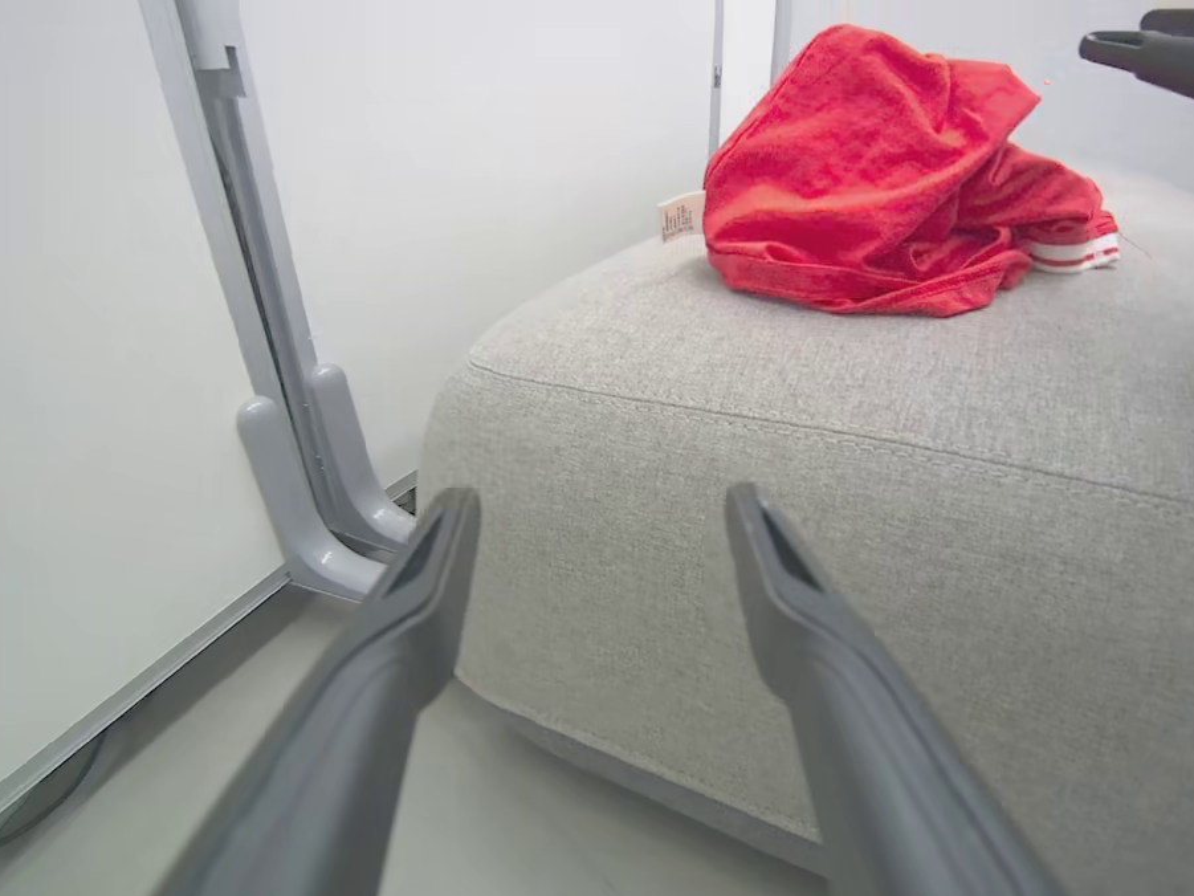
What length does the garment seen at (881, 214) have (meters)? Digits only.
0.21
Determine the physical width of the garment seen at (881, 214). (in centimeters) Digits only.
13
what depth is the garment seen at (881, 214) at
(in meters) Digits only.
0.30
